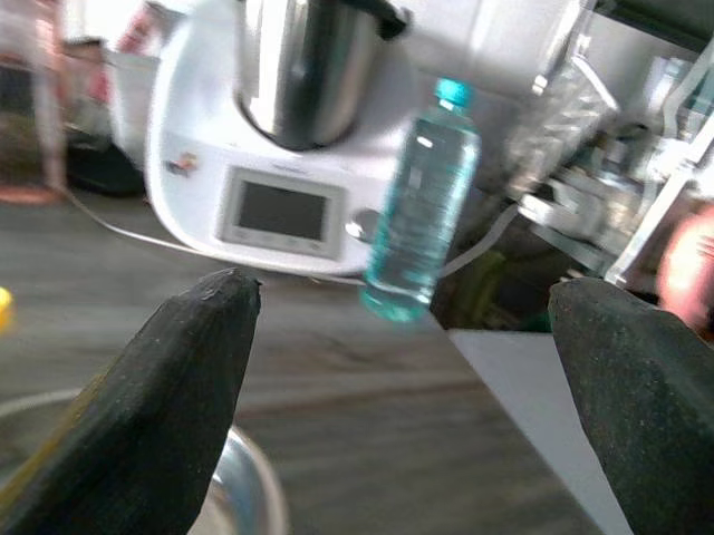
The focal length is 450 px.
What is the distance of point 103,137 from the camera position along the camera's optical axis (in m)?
0.557

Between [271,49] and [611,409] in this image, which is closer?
[611,409]

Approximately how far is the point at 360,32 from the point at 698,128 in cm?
36.1

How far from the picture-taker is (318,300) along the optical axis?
17.49 inches

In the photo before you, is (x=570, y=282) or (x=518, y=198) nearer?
(x=570, y=282)

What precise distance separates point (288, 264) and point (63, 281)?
19.1cm

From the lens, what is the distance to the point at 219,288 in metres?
0.083

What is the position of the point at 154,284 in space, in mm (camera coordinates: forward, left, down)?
(397, 178, 22)

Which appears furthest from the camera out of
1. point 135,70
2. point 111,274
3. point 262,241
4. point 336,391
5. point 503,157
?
point 503,157

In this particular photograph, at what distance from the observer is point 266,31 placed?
45.0 cm

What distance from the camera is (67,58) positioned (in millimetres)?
502

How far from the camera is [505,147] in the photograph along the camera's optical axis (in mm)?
673

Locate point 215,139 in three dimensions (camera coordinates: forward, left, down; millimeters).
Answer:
(466, 145, -124)

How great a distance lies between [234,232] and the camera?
0.443 metres

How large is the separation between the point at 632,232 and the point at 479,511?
1.282 ft

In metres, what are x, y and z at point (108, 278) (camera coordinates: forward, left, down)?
(0.389, 0.214, 0.016)

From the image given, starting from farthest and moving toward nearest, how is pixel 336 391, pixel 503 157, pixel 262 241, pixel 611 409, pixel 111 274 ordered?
pixel 503 157 > pixel 262 241 > pixel 111 274 > pixel 336 391 > pixel 611 409

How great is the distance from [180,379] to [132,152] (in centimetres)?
60.9

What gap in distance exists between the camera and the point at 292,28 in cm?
42.7

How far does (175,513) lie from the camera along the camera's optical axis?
65mm

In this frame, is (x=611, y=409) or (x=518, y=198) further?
(x=518, y=198)

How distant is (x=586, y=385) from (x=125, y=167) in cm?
60.7

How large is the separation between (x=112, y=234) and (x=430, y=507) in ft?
1.310
